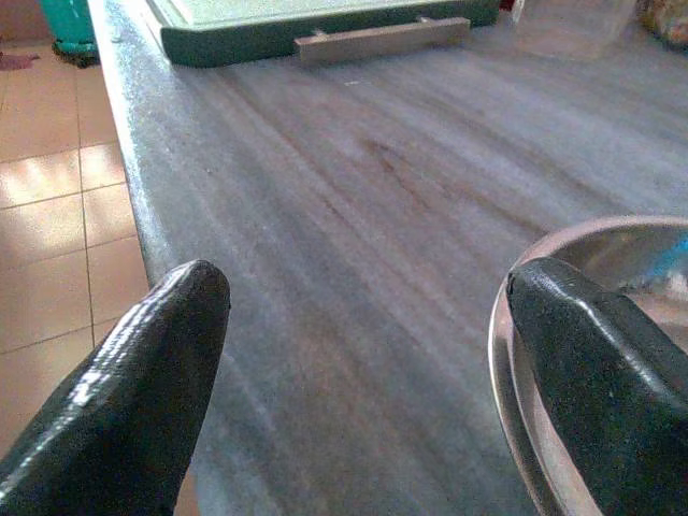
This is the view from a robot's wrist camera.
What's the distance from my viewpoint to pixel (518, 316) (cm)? Maybe 9.8 cm.
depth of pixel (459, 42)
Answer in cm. It's roughly 32.1 cm from the lens.
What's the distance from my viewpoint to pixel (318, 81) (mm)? It's about 266 mm away.
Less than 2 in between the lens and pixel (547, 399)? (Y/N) N.
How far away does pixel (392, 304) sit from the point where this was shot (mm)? Somewhere near 139 mm.
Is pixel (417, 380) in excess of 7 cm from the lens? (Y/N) Y.
